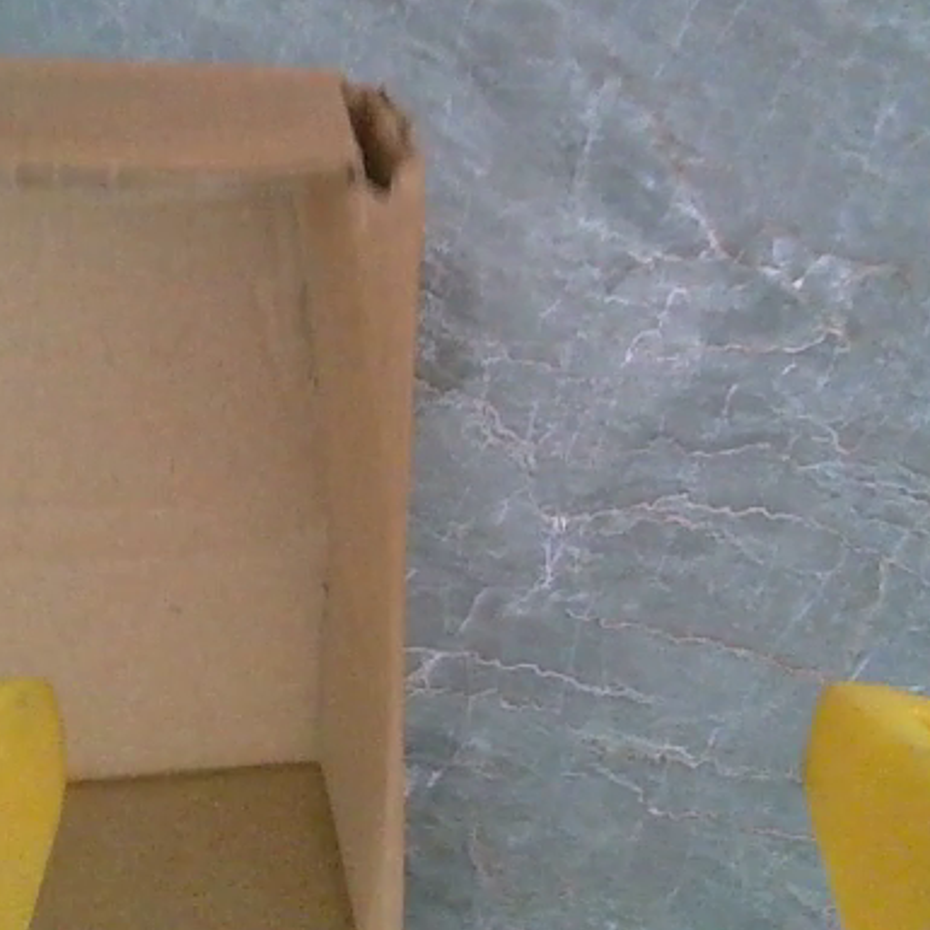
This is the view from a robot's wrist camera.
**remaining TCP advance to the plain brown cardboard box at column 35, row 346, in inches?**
4.1

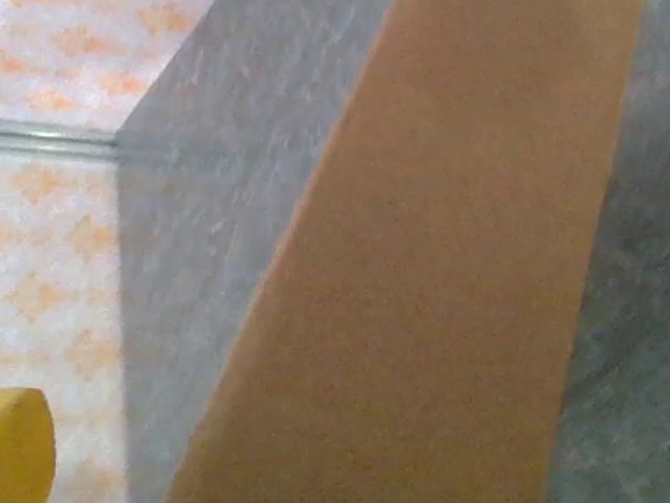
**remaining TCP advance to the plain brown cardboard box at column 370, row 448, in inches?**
0.3

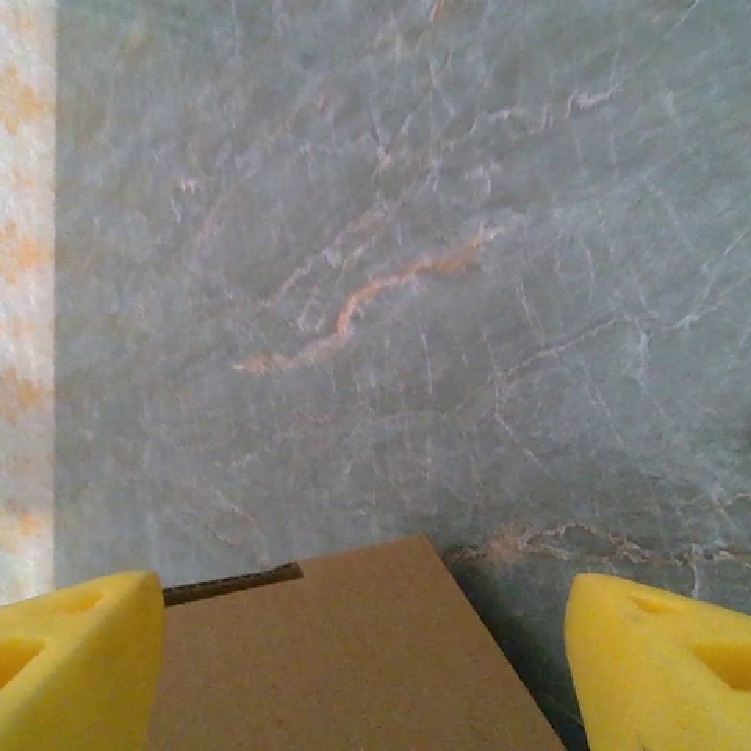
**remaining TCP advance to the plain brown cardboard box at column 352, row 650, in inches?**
1.7

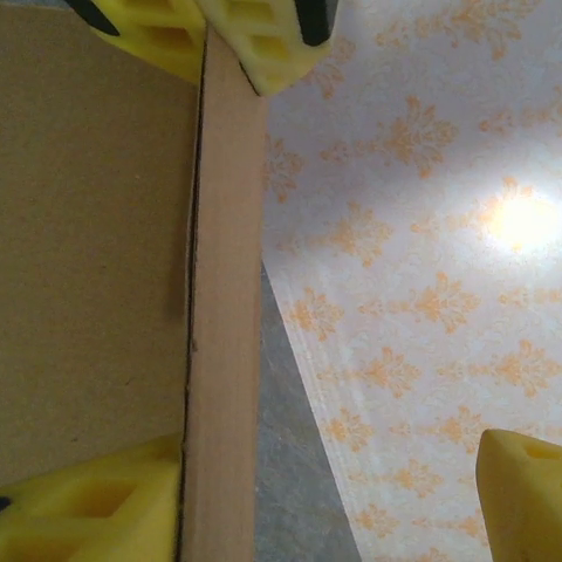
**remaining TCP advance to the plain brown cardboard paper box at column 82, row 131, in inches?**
3.7

